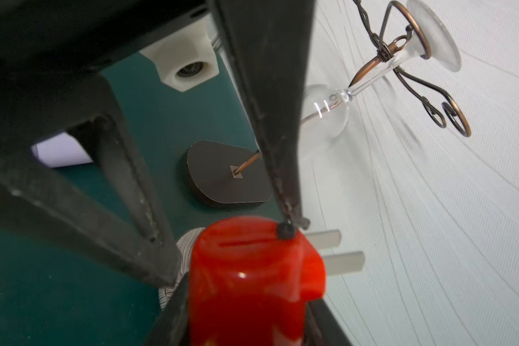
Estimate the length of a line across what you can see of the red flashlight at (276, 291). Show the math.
Real size ≈ 4.4 cm
Opposite edges: (189, 291), (324, 291)
Apparent size = 324 - 189 = 135 px
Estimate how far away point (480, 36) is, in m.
0.35
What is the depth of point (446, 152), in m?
0.37
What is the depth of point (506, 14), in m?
0.34
